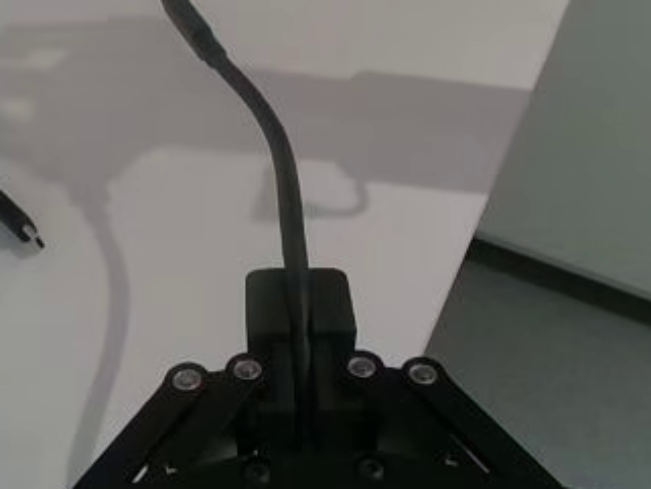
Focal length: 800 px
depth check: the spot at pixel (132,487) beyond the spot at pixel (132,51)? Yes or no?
no
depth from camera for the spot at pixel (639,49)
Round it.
85 centimeters
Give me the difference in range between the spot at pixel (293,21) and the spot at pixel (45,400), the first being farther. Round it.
16 centimeters
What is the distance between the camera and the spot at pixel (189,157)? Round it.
32 centimeters
